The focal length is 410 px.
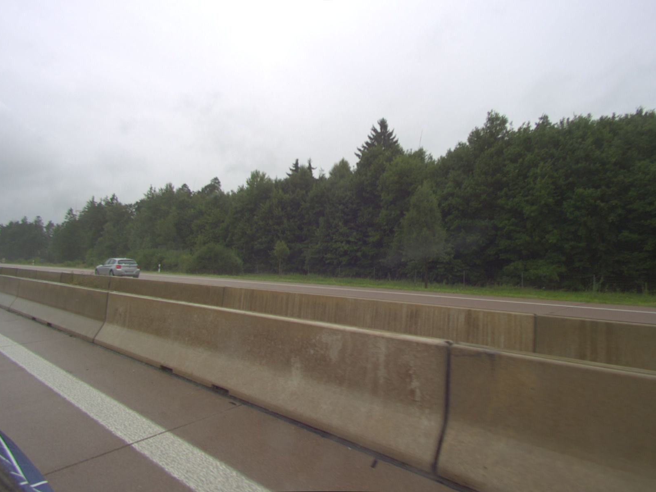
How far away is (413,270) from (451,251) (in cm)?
525

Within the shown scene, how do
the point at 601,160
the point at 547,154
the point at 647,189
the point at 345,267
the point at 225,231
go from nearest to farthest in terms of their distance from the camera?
the point at 647,189 → the point at 601,160 → the point at 547,154 → the point at 345,267 → the point at 225,231

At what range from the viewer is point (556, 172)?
125ft

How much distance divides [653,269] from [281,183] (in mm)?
50297

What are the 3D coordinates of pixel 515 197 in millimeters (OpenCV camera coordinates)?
(18325, -4563, 39730)

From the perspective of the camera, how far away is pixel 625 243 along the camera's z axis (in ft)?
117

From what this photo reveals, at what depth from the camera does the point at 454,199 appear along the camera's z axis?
4373 cm

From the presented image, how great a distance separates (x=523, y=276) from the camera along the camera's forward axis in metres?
37.9

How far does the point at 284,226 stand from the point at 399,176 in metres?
21.1

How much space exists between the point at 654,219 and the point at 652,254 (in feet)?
9.81

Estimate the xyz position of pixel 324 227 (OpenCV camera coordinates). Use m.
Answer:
(-0.50, -2.50, 57.37)

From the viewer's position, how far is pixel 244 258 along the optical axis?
67.9 meters

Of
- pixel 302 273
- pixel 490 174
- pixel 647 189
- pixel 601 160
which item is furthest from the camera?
pixel 302 273

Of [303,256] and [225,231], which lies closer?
[303,256]

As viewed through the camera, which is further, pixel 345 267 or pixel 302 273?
pixel 302 273

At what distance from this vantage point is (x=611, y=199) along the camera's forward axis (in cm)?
3499

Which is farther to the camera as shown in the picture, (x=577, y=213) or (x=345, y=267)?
(x=345, y=267)

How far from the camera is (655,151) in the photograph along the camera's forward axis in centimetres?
3656

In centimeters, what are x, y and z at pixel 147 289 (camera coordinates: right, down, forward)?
(-468, 109, 1064)

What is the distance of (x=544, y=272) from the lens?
36174mm

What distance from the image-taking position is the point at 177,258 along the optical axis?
6076 cm

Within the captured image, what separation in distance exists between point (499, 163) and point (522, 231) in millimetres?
7848

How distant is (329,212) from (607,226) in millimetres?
32979
